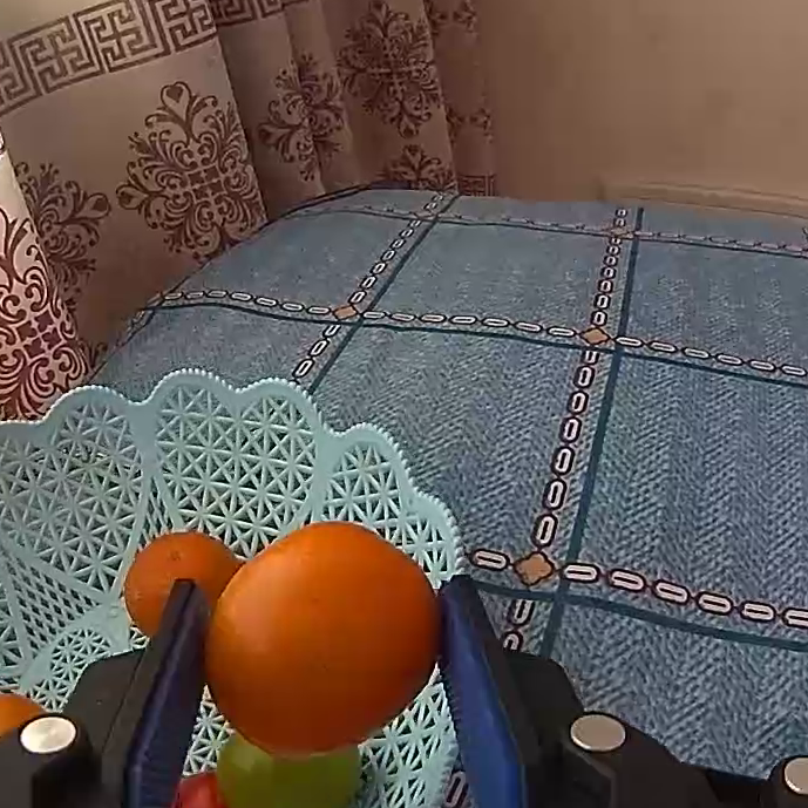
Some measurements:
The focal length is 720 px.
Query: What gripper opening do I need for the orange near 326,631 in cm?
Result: 3.8
